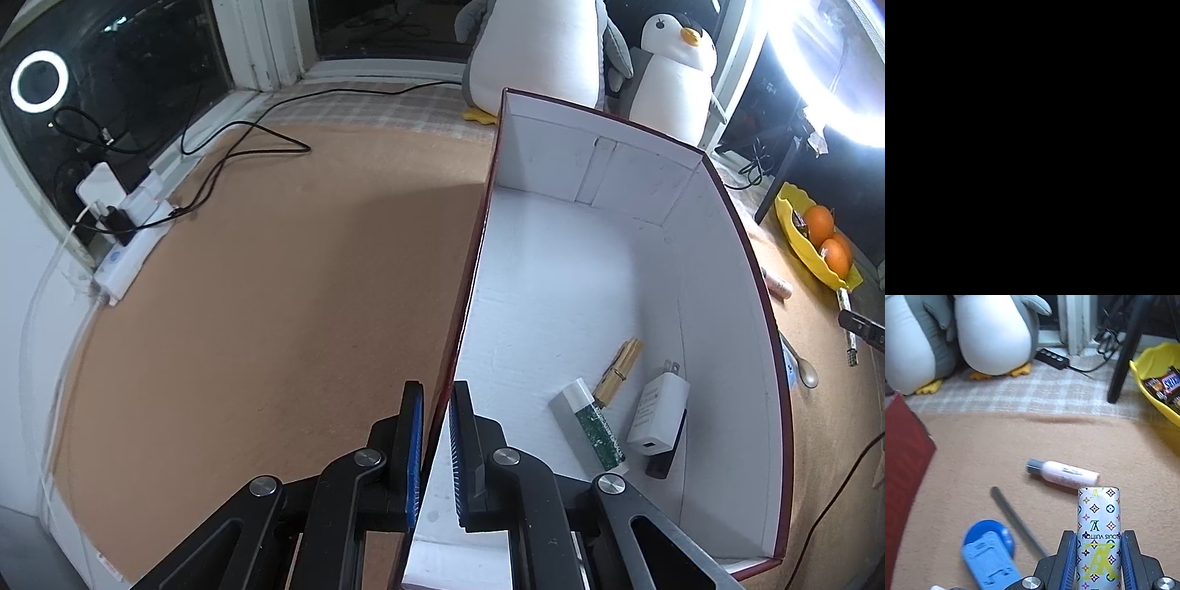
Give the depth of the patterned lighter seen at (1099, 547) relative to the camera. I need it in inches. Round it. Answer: 4 inches.
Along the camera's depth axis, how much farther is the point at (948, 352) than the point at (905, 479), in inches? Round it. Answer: 5 inches.
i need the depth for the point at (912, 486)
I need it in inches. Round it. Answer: 10 inches.
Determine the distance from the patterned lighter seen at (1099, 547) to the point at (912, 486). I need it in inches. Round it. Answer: 9 inches.
